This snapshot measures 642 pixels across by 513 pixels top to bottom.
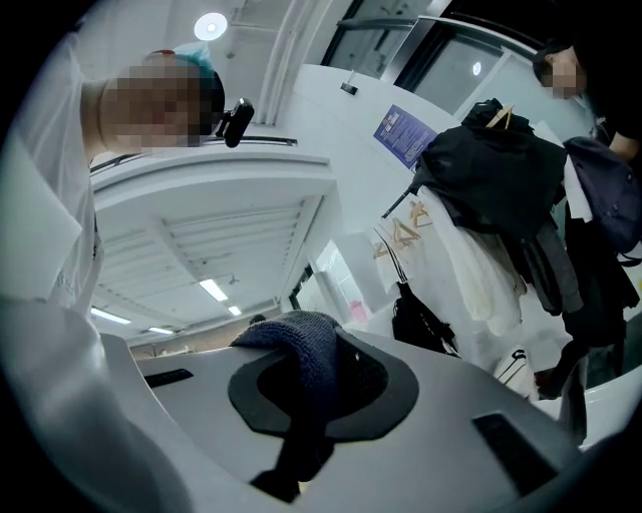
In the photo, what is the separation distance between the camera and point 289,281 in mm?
4034

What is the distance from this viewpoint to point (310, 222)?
2188 mm

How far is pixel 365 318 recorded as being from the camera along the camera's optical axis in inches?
37.87

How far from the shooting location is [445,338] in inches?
28.72

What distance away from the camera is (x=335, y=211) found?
1.681 metres

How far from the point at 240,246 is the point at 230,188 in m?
1.373

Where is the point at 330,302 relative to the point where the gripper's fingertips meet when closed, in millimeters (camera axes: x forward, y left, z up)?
(1275, -31, -397)

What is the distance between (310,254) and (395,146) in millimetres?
1936

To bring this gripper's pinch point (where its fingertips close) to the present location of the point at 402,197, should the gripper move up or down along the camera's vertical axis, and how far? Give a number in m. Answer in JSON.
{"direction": "up", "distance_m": 0.379}

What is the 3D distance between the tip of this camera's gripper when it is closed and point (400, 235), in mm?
903

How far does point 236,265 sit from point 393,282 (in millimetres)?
2834

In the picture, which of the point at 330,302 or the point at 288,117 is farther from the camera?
the point at 288,117

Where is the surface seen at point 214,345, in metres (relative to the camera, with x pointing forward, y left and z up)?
(3.783, 3.692, -2.956)

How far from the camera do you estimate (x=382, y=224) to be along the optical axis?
0.895 metres

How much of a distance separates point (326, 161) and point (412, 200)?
4.136 ft

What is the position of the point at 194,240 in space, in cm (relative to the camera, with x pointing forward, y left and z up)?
(165.6, 181.7, 18.1)

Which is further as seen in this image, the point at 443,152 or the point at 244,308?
the point at 244,308

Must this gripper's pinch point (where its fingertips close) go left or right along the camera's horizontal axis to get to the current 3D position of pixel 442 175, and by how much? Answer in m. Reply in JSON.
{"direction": "right", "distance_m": 0.450}

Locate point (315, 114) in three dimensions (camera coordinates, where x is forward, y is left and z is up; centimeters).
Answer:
(154.8, 16.3, 181.8)

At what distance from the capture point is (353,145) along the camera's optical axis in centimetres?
122.2

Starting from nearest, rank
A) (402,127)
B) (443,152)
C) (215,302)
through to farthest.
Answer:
(443,152)
(402,127)
(215,302)

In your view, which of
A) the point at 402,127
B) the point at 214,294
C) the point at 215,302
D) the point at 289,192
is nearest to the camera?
the point at 402,127

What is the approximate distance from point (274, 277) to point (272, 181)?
10.320ft

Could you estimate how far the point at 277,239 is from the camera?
2589mm

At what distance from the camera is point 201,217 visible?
56.37 inches

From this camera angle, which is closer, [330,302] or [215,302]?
[330,302]

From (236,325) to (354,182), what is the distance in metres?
5.510
